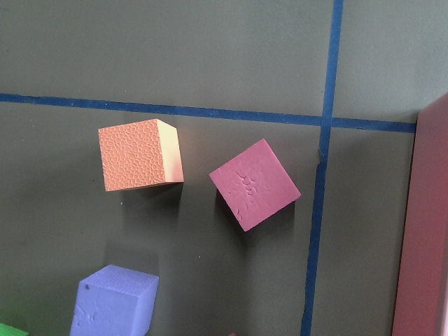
* **width across the block at (254, 183):** 2.3 in.
* **the block at (254, 183) depth estimate:** 11.3 in.
* **the orange cube width across:** 3.1 in.
